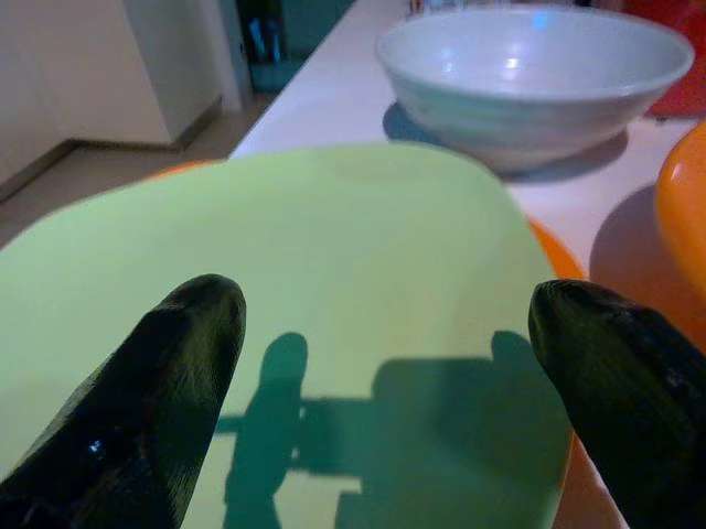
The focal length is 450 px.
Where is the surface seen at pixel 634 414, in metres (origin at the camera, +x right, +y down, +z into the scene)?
(0.044, 0.024, 0.067)

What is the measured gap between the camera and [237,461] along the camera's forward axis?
12.7cm

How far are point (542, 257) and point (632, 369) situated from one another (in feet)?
0.360

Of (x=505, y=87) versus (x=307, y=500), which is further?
(x=505, y=87)

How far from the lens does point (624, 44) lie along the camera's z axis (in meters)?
0.251

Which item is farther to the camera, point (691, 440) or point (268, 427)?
point (268, 427)

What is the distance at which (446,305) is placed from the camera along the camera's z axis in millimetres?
161

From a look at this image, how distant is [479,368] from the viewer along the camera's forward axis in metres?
0.139

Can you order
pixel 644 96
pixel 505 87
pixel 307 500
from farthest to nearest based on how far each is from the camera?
pixel 505 87
pixel 644 96
pixel 307 500

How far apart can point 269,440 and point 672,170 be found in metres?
0.160

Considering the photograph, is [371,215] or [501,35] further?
[501,35]

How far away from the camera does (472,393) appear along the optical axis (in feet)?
0.436

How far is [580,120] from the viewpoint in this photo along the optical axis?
0.190 metres

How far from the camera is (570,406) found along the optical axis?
0.085 metres

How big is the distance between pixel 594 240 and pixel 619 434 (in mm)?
155

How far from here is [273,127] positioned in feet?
1.096

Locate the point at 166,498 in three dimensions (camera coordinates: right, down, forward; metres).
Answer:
(-0.026, 0.035, 0.064)

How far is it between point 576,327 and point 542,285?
1.8 cm

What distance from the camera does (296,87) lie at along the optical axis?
39.3cm

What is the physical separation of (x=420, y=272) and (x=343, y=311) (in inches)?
1.39

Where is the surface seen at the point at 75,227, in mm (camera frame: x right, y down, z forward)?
(-122, -13, 200)

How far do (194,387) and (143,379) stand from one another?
0.041 ft

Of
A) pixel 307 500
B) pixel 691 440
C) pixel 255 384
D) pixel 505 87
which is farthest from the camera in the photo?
pixel 505 87
